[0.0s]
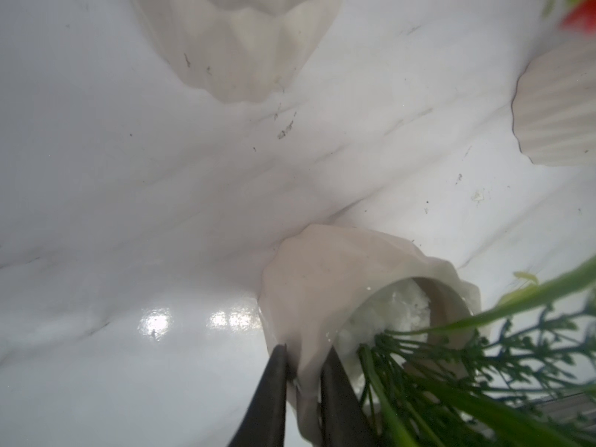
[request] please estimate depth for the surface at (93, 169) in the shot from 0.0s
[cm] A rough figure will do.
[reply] about 13 cm
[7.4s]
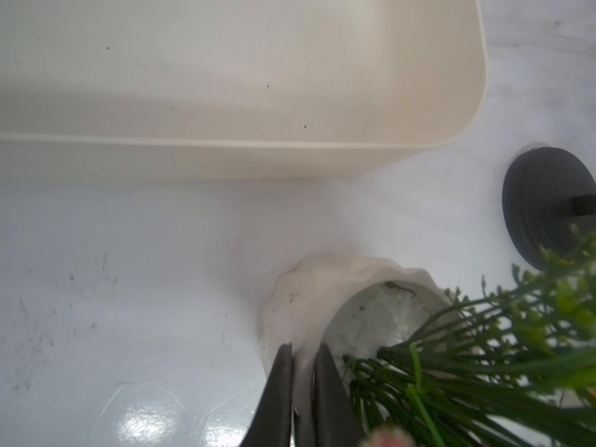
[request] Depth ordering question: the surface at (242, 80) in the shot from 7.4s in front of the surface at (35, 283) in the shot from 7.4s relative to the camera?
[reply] nope
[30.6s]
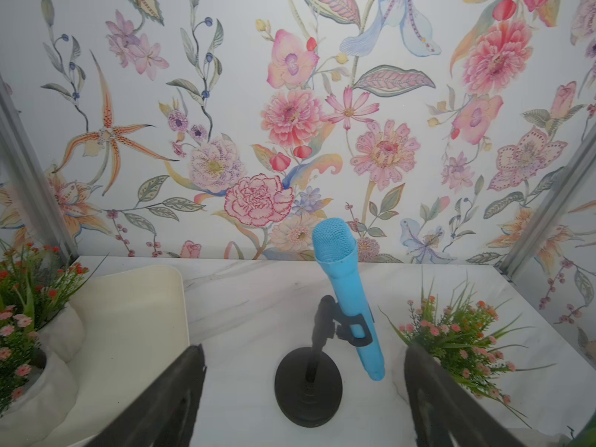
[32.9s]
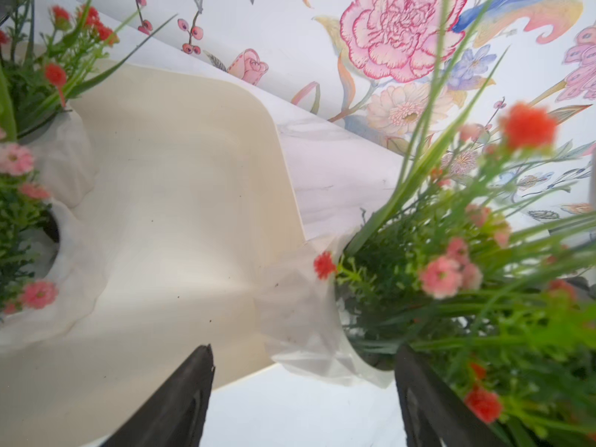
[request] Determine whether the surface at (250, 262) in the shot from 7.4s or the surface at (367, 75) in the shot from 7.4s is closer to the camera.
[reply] the surface at (250, 262) in the shot from 7.4s
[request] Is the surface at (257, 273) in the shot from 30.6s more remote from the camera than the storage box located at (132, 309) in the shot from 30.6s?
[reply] yep
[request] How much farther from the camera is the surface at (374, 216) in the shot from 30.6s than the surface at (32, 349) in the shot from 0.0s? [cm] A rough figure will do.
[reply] 50 cm
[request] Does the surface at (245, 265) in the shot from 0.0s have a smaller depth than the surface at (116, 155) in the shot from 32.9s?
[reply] yep
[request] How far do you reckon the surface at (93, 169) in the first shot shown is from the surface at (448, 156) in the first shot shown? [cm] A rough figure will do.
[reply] about 22 cm
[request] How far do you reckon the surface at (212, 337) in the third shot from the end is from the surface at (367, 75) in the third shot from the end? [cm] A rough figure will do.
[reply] about 21 cm
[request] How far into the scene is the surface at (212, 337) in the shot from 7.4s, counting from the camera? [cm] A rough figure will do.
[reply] about 15 cm
